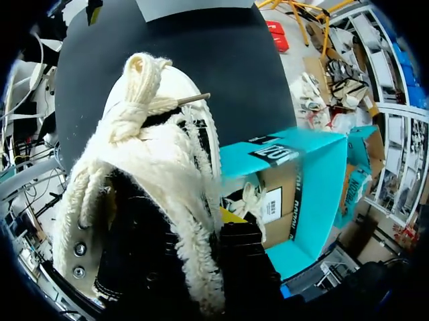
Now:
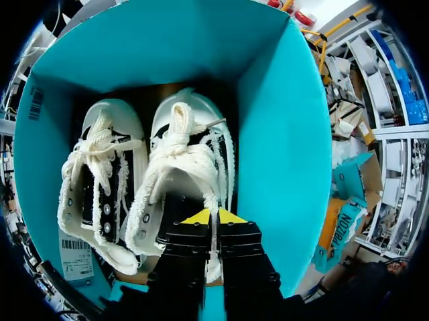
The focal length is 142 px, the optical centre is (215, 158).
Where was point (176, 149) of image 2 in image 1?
moved
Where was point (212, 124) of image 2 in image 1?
moved
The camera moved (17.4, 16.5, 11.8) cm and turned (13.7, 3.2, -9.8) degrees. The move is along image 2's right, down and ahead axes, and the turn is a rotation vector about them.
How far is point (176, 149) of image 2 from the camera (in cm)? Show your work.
Match in image 1: it moved, so can't triangulate
Depth ≈ 11.8 cm
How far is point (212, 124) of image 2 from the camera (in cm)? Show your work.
Match in image 1: it moved, so can't triangulate
Depth ≈ 15.7 cm
